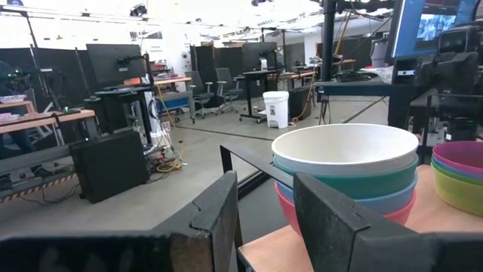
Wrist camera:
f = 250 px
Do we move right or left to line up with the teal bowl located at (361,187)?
right

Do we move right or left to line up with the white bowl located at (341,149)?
right

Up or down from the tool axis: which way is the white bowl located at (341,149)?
down

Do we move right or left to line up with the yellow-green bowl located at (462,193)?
right

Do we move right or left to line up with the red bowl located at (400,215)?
right

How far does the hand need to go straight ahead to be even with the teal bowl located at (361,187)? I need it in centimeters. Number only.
10.3

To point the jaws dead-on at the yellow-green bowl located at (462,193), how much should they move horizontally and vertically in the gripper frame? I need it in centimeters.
right 28.9 / down 13.0

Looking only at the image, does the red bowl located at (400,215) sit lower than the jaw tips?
yes

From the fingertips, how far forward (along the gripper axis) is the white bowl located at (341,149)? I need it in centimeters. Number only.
22.2

